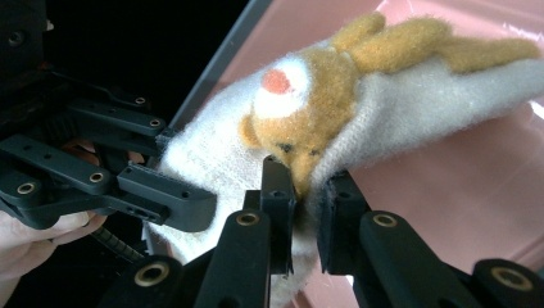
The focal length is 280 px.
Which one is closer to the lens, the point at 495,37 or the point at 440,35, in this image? point at 440,35
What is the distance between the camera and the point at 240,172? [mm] 108
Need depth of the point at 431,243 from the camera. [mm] 155
